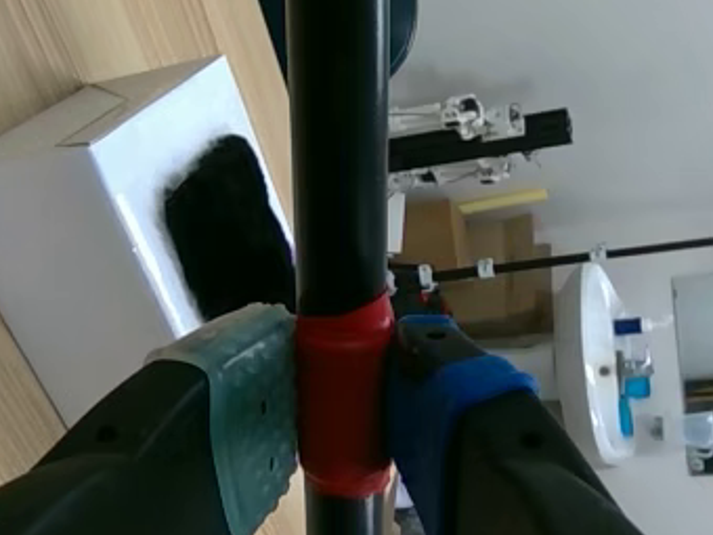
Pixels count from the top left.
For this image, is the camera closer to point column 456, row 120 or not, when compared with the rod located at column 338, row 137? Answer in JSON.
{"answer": false}
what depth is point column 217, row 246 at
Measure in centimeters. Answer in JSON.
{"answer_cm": 33.9}
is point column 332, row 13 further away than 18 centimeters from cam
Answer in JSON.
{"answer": false}
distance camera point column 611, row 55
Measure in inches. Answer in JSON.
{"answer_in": 75.6}
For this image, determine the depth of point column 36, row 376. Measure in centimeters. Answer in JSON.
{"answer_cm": 35.4}
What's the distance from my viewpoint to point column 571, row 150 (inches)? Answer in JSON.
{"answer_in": 89.4}
